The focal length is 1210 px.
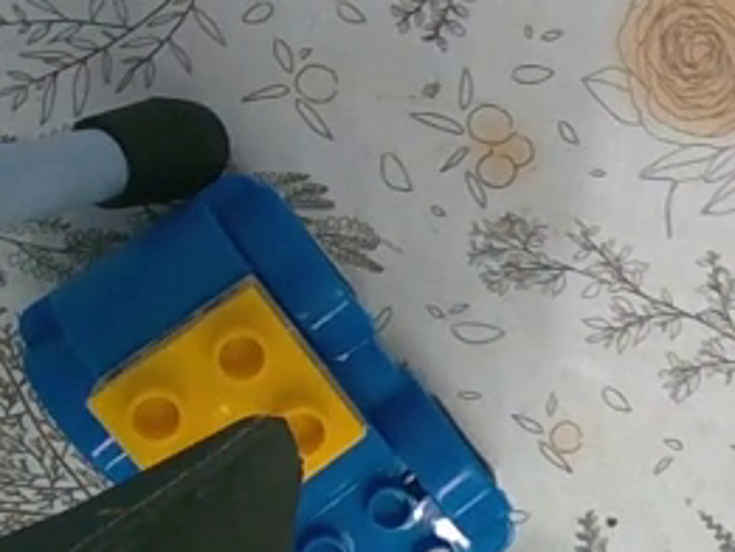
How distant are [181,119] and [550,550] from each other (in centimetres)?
12.4

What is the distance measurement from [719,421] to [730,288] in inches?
1.24

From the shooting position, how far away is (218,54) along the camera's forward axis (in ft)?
0.844

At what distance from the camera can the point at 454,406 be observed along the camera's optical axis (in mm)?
270

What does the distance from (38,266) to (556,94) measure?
4.32 inches

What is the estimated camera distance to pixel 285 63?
0.259 m

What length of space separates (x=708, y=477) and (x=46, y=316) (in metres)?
0.146

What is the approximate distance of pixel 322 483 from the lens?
24.0cm

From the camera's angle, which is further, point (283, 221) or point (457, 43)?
point (457, 43)

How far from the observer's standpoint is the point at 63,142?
0.225 metres

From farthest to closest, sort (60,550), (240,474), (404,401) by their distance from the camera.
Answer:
(404,401), (240,474), (60,550)

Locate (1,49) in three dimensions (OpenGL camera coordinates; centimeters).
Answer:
(-6.7, 4.3, -25.4)

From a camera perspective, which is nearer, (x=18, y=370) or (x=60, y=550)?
(x=60, y=550)

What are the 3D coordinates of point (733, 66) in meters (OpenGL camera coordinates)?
(0.083, 0.048, -0.265)

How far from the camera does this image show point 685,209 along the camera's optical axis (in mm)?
269

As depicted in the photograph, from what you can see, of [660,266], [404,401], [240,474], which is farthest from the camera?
[660,266]

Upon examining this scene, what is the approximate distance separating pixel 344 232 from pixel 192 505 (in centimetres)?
14.5

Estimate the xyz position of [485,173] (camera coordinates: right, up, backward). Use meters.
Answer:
(0.026, 0.022, -0.264)

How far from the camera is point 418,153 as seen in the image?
26.3 centimetres

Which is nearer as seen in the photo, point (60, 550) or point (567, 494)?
point (60, 550)

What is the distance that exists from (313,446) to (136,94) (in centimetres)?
8.9

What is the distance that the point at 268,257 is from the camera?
0.234 metres

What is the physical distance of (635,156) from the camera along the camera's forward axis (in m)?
0.266
